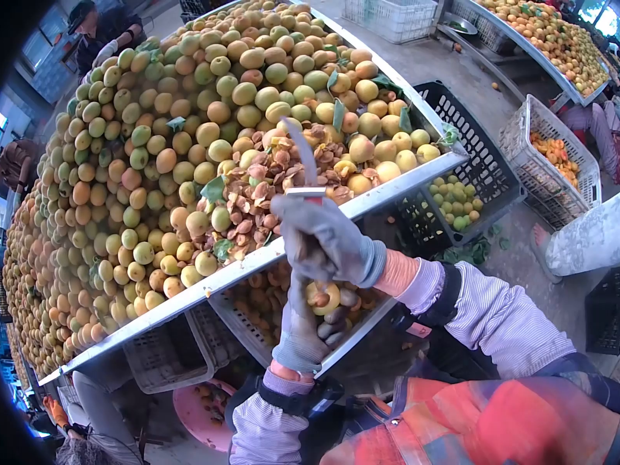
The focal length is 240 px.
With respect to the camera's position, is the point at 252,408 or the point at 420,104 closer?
the point at 252,408

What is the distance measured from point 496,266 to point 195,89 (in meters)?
1.105

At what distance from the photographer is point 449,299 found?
0.720ft

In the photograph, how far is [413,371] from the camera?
40.1cm

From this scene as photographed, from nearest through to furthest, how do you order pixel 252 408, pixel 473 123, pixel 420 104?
pixel 252 408
pixel 420 104
pixel 473 123

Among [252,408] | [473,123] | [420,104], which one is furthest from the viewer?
[473,123]

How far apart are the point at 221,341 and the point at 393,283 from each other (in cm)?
57.1

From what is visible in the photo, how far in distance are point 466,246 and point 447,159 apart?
566mm

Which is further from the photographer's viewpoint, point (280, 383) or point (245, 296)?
point (245, 296)

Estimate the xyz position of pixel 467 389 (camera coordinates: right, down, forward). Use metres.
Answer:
(0.160, 0.169, 0.169)

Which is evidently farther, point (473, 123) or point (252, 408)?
point (473, 123)

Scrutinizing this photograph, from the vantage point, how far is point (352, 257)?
0.749 feet

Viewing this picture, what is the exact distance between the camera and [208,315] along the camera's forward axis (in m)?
0.645

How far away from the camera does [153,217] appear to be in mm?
411

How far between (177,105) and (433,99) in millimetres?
764

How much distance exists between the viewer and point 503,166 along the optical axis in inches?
20.62

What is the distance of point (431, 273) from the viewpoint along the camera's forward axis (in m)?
0.229

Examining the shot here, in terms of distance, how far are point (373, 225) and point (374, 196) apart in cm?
48.5

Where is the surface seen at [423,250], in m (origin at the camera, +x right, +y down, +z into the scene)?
(0.377, 0.062, 0.734)

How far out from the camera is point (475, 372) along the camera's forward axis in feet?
0.864

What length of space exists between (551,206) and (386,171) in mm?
1020

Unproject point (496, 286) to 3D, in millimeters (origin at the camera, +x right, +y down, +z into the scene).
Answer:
(213, 63, 207)

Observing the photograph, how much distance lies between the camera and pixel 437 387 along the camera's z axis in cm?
28.3
